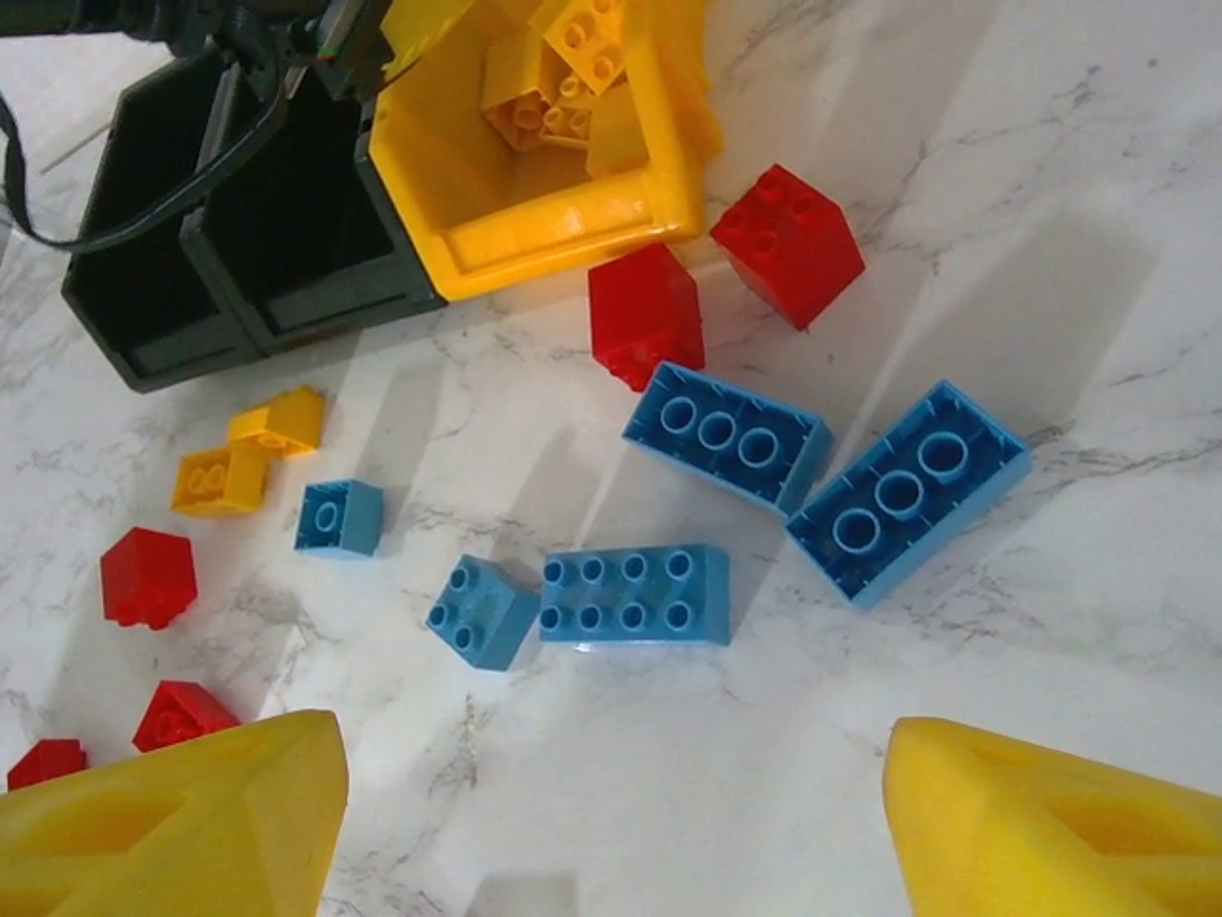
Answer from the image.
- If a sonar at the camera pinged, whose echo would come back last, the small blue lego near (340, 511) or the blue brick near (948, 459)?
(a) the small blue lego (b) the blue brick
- (a)
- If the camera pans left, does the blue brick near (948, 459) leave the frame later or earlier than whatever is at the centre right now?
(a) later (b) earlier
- (b)
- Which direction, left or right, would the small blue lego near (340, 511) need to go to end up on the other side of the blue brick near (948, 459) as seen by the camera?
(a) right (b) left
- (a)
